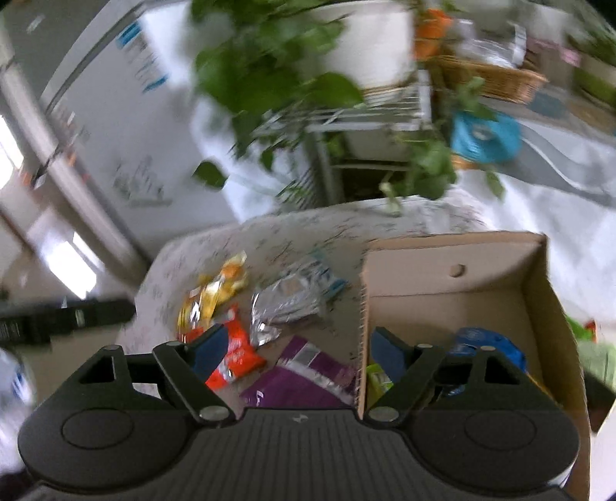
Q: Guess how far the purple packet near column 296, row 374 is from the lens. Use mm. Reply in plain English.
A: The camera's distance to the purple packet near column 296, row 374 comes out to 247 mm.
Q: How far does the box near column 454, row 262 lie from the point of view of this shot? Use mm. Reply in plain English.
A: In this image, the depth of the box near column 454, row 262 is roughly 244 mm.
Q: In this picture, how far from the camera is the green packet near column 378, row 380? Use mm. Reply in plain English.
A: The green packet near column 378, row 380 lies at roughly 225 mm from the camera.
